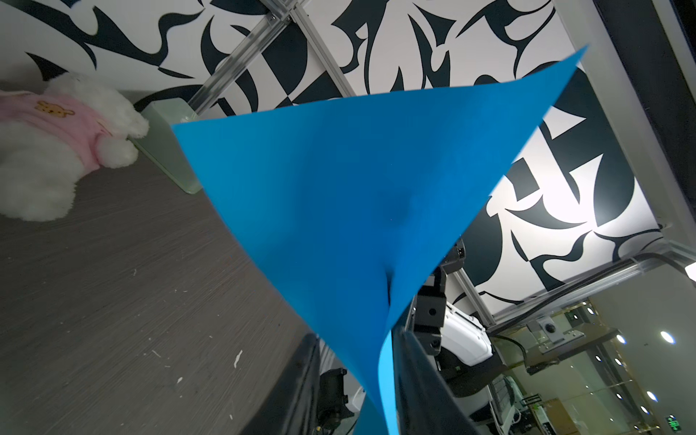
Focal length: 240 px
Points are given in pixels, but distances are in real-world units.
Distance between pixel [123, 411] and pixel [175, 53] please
approx 0.657 m

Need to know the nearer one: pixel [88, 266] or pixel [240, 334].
The closer one is pixel [88, 266].

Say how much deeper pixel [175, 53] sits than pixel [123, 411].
It's 0.226 m farther away.

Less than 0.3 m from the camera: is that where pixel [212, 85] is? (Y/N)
N.

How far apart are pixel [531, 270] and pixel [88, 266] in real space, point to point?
About 0.994 m.

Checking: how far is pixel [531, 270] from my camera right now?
The depth is 0.703 m.

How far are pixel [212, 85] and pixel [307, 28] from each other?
Roughly 0.320 m.

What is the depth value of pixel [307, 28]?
Somewhere near 0.645 m.

